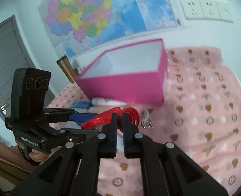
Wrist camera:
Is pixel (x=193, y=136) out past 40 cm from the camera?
No.

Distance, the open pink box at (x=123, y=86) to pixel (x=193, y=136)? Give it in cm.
Best guess: 20.5 cm.

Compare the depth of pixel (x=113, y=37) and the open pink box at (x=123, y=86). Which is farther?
Pixel (x=113, y=37) is deeper.

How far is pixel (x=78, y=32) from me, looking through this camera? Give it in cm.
Depth: 48.8 cm.

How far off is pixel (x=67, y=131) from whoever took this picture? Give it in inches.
About 4.4 in.

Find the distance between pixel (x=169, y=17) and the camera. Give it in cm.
26.8 cm, roughly.

